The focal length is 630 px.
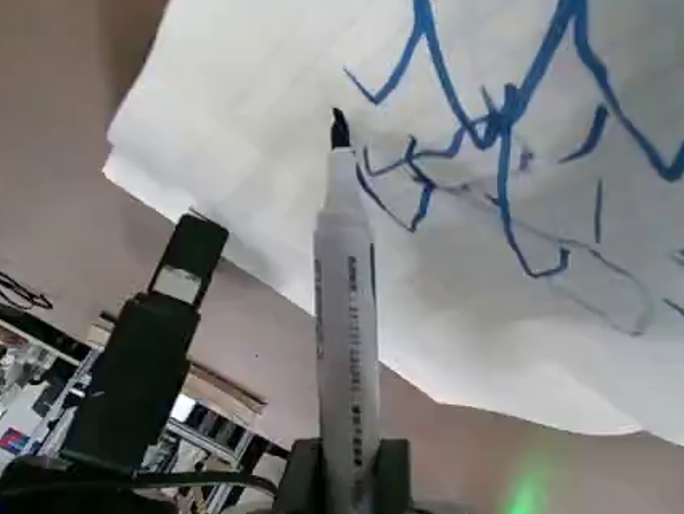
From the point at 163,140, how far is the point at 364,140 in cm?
7.7

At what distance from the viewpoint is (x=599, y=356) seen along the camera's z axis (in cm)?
18.8

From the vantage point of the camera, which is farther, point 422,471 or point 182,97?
point 422,471

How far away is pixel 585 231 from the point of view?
0.452 feet

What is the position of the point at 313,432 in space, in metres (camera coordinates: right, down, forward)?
(-0.037, 0.230, 0.825)

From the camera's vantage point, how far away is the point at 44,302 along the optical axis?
0.92 m

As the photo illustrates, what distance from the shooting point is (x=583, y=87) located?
105 mm

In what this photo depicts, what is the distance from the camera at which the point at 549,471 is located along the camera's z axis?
0.40 meters

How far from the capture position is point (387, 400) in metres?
0.44

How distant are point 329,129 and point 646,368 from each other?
0.12m

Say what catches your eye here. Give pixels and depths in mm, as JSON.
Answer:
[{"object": "marker", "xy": [343, 324], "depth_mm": 137}]

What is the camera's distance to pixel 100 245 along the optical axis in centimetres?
44.5

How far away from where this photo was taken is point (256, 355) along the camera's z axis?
0.53 meters

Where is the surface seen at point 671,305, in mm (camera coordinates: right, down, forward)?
(80, 12, 145)

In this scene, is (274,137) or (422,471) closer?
(274,137)

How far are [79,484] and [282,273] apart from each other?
0.11 meters

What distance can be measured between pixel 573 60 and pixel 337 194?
0.193 feet

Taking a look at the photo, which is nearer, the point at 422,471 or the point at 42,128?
the point at 42,128
